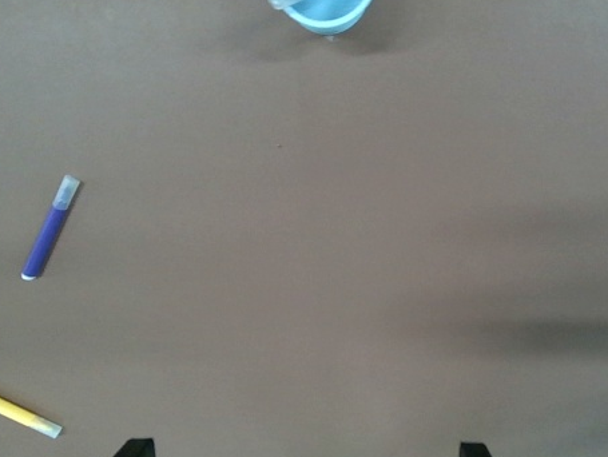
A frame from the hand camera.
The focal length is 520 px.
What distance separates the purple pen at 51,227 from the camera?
59.1 centimetres
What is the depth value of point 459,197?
55.3 centimetres
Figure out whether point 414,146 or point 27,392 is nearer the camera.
Point 414,146
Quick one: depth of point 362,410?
62.7 centimetres
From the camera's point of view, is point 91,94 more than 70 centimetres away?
No
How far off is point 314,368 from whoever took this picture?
61.7 centimetres
